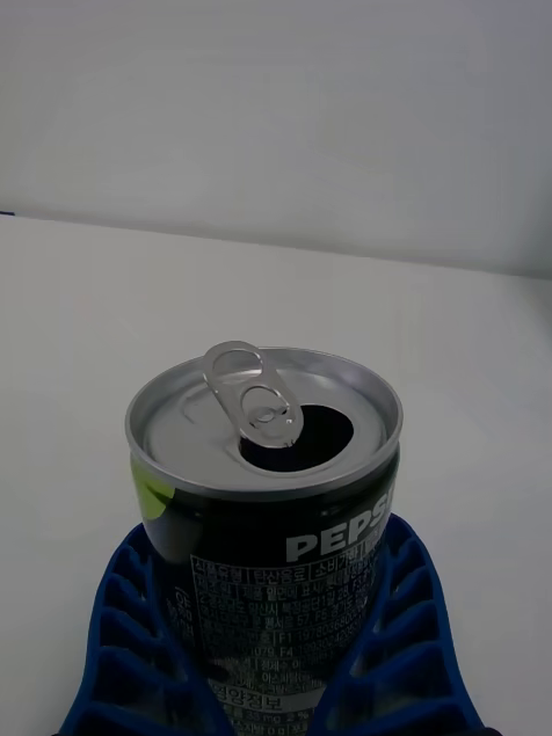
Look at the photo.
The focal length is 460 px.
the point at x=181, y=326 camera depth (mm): 283
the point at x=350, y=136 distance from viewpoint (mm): 308
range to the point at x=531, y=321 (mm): 303
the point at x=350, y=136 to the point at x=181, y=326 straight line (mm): 172
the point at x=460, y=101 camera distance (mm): 284
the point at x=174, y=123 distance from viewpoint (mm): 320
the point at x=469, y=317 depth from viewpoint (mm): 304
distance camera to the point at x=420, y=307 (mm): 310
